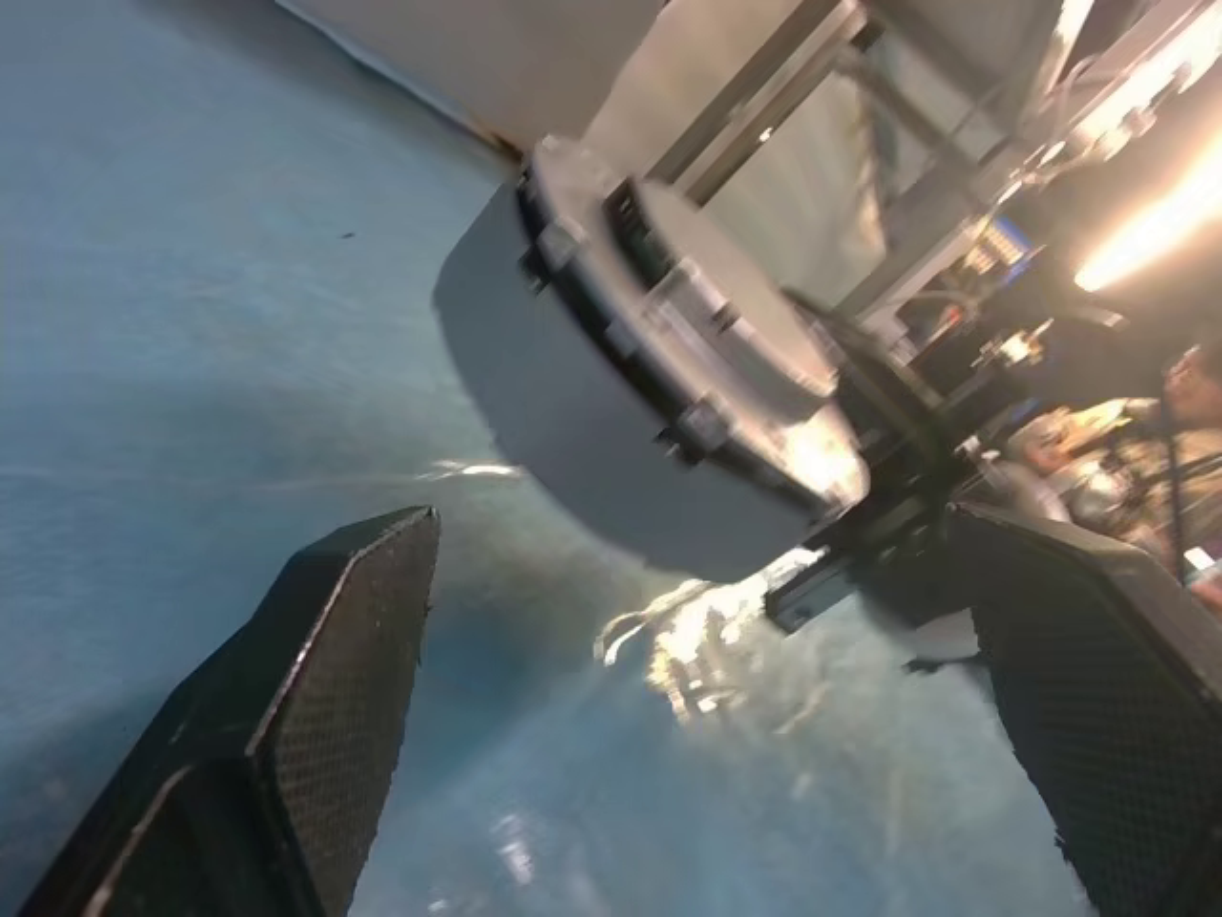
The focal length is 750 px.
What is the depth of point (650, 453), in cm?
11.4
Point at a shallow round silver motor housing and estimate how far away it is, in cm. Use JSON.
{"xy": [634, 362], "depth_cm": 11.0}
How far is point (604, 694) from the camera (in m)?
0.20
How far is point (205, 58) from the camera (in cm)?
32.3
